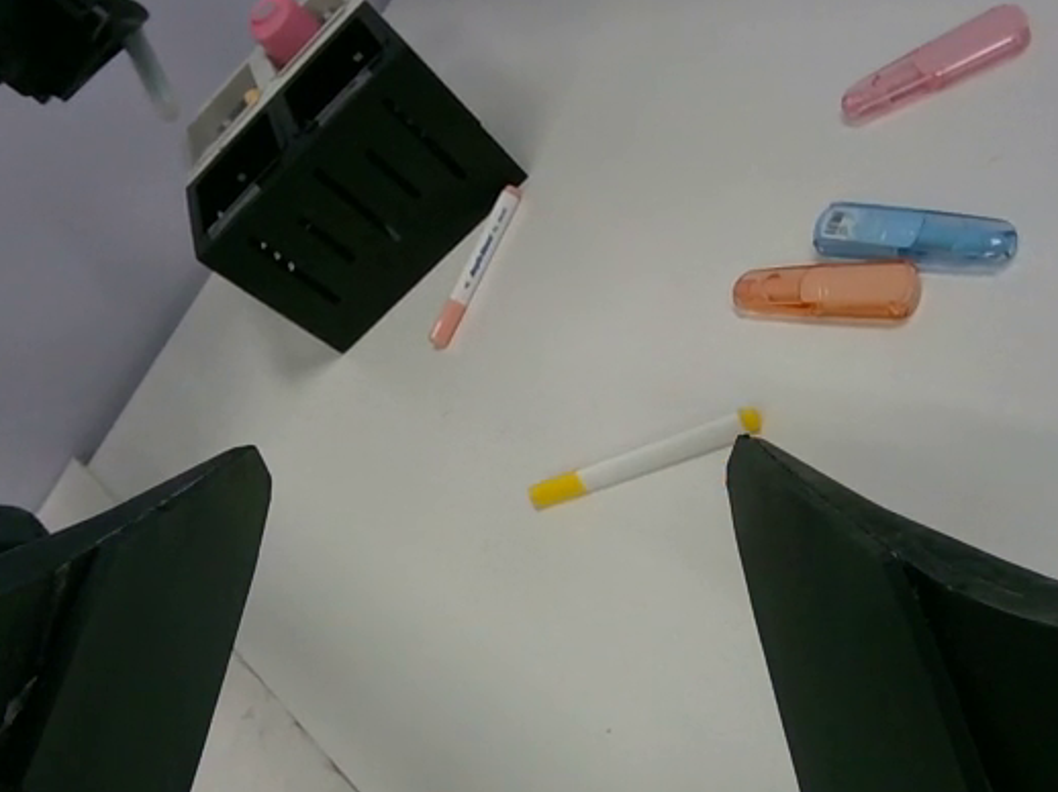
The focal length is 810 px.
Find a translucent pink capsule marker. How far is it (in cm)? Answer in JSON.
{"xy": [985, 41], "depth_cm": 37.7}
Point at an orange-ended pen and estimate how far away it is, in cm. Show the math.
Location: (442, 333)
Opposite edges: (435, 347), (515, 186)
Size in pixels = √((515 - 435)² + (347 - 186)²) = 180 px
Actual size ≈ 12.4 cm
Depth = focal length × actual size / size in pixels = 810 × 12.4 / 180 = 55.8 cm
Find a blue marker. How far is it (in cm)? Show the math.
Location: (862, 231)
Opposite edges: (816, 227), (1015, 243)
Size in pixels = √((1015 - 816)² + (243 - 227)²) = 200 px
Actual size ≈ 8.3 cm
Depth = focal length × actual size / size in pixels = 810 × 8.3 / 200 = 33.6 cm
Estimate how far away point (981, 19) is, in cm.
38.5
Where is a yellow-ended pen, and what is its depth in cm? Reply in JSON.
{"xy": [713, 435], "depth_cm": 36.4}
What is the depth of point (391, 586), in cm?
45.1
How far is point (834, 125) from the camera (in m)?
0.420
